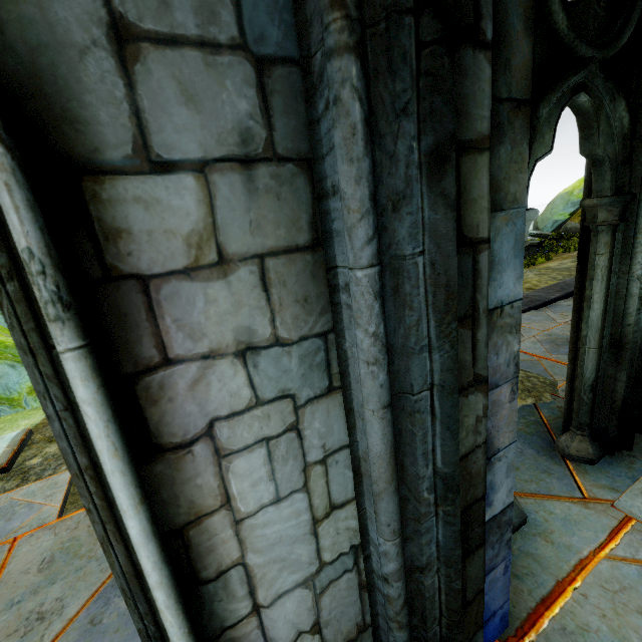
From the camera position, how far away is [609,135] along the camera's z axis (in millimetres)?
2096

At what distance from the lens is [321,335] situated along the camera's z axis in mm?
954

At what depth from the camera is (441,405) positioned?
1.04 meters

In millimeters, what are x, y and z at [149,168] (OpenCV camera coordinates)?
(-361, -323, 678)

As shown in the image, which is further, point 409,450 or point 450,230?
point 409,450

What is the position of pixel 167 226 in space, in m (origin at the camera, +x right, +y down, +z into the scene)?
(-0.34, -0.21, 0.71)

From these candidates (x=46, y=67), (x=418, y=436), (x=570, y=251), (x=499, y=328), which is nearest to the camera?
(x=46, y=67)

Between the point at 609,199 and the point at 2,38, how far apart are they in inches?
121

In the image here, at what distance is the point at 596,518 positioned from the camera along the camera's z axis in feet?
7.65

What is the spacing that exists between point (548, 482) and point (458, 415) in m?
2.40

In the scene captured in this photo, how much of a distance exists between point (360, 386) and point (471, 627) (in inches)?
55.2

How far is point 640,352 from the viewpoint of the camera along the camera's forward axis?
262cm

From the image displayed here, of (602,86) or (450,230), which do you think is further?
(602,86)

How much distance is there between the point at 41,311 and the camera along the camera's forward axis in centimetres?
65

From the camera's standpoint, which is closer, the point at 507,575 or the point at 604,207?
the point at 507,575

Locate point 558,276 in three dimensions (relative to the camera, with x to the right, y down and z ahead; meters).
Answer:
(7.23, -1.36, 9.78)

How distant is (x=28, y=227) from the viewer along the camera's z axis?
57 centimetres

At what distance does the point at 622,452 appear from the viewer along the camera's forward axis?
2865 mm

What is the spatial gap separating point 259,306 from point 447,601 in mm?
1419

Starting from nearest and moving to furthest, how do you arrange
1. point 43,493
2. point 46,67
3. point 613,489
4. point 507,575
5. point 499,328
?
point 46,67
point 499,328
point 507,575
point 613,489
point 43,493

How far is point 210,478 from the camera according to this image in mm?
868

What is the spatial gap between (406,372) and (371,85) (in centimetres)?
80

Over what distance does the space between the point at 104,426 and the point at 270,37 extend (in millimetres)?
946
